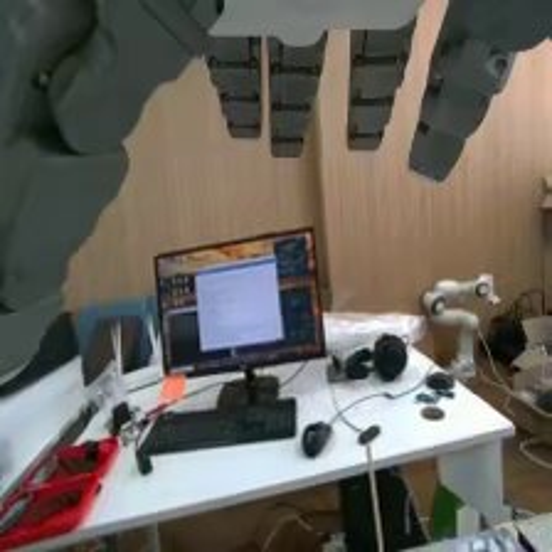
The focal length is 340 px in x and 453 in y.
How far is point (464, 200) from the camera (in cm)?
265.5
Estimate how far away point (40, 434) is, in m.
1.055
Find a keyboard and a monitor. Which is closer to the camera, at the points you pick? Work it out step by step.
Keyboard: pixel (220, 425), depth ≈ 96.1 cm
Monitor: pixel (242, 306), depth ≈ 109.6 cm
Depths: 96.1 < 109.6
Answer: keyboard
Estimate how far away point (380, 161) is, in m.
2.533
